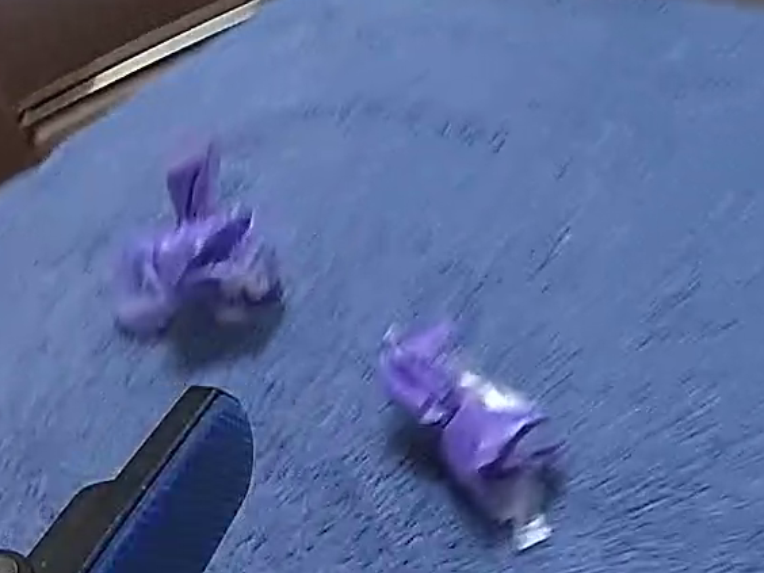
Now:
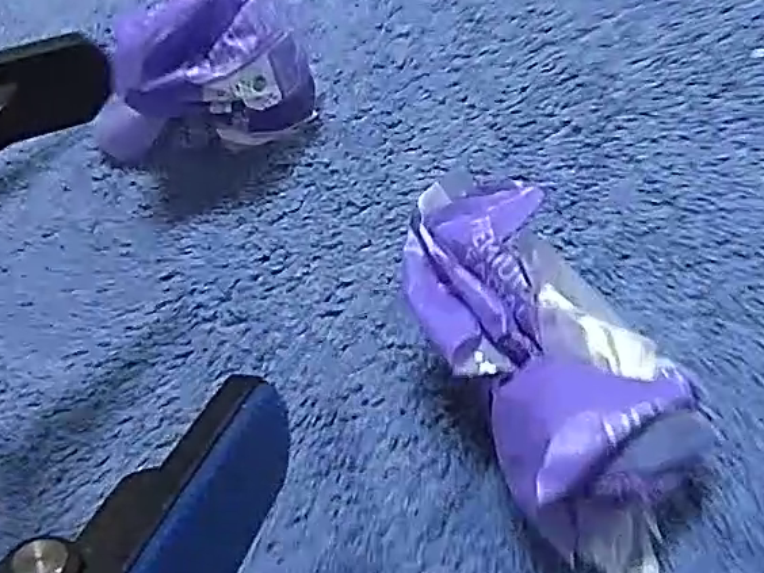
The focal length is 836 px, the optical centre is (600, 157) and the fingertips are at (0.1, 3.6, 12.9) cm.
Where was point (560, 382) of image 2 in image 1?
[478, 415]
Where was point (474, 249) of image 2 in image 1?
[422, 356]
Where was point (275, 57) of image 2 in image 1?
[266, 260]
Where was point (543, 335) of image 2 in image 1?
[464, 397]
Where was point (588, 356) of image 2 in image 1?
[490, 404]
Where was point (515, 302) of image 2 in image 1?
[448, 382]
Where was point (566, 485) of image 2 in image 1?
[489, 462]
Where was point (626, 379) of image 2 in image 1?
[513, 411]
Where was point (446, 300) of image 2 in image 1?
[409, 384]
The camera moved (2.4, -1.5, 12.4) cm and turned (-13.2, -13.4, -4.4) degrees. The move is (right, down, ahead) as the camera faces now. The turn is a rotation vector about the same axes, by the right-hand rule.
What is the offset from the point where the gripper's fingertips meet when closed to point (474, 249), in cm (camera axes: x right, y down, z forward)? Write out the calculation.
In image 1: (422, 356)
Lens distortion: too large to triangulate
Depth by eye ≈ 14.0 cm
Right of the camera = (x - centre x) * depth / focal length = (474 - 600) * 14.0 / 836 = -2.1 cm
Down from the camera = (y - centre y) * depth / focal length = (249 - 157) * 14.0 / 836 = 1.5 cm
From the fingertips = (right, down, depth) - fingertips = (-2.1, 1.5, 14.0) - (0.1, 3.6, 12.9) = (-2.2, -2.1, 1.1) cm
Between the fingers? no
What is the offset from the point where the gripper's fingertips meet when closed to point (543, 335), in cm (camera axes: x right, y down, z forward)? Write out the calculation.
In image 1: (464, 397)
Lens distortion: too large to triangulate
Depth by eye ≈ 13.3 cm
Right of the camera = (x - centre x) * depth / focal length = (543 - 600) * 13.3 / 836 = -0.9 cm
Down from the camera = (y - centre y) * depth / focal length = (335 - 157) * 13.3 / 836 = 2.8 cm
From the fingertips = (right, down, depth) - fingertips = (-0.9, 2.8, 13.3) - (0.1, 3.6, 12.9) = (-1.0, -0.8, 0.4) cm
Between the fingers? maybe
